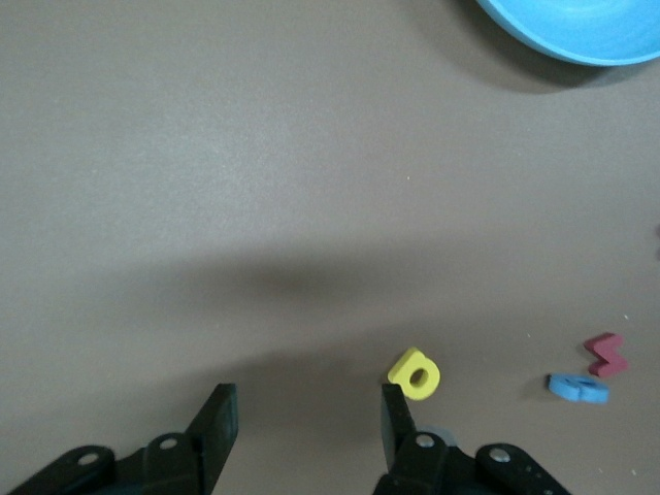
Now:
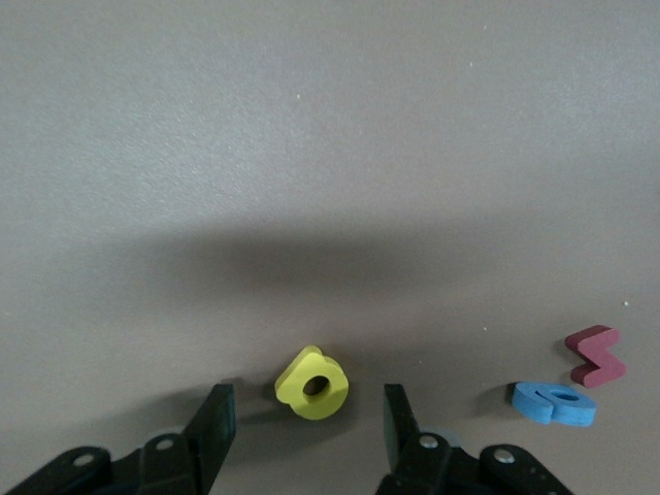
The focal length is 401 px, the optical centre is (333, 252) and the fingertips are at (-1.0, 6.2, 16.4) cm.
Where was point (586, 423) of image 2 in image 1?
[603, 401]
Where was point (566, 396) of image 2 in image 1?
[588, 383]
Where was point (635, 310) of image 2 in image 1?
[633, 322]
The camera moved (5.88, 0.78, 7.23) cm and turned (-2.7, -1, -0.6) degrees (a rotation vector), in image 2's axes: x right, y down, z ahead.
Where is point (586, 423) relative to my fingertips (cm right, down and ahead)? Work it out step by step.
Match in image 1: (603, 401)
Lens distortion: small
Without the rotation = (603, 401) rotated by (2.7, 1, 0.6) degrees = (607, 384)
Shift in y = 384 - 423 = -39 px
Pixels from centre = 384 - 252 = 132 px
Depth = (focal length * move down - pixels from centre * move ahead) / shift = (401 * 0.78 - 132 * 7.23) / (-39) = (312.78 - 954.36) / (-39) = -641.58 / (-39) = 16.5 cm
Right of the camera: about 10.6 cm
Down from the camera: about 7.1 cm
Offset = (right, down, depth) - fingertips = (10.6, 7.1, 16.5) - (-1.0, 6.2, 16.4) = (11.6, 0.9, 0.1) cm
Between the fingers? no
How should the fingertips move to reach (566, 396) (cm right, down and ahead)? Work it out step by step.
Match in image 1: (588, 383)
Lens distortion: small
Without the rotation = (588, 383) rotated by (2.7, 1, 0.6) degrees = (593, 366)
Shift in y = 366 - 396 = -30 px
Pixels from centre = 366 - 252 = 114 px
Depth = (focal length * move down - pixels from centre * move ahead) / shift = (401 * 0.78 - 114 * 7.23) / (-30) = (312.78 - 824.22) / (-30) = -511.44 / (-30) = 17.0 cm
Right of the camera: about 10.0 cm
Down from the camera: about 6.2 cm
Offset = (right, down, depth) - fingertips = (10.0, 6.2, 17.0) - (-1.0, 6.2, 16.4) = (11.0, 0.0, 0.6) cm
Between the fingers? no
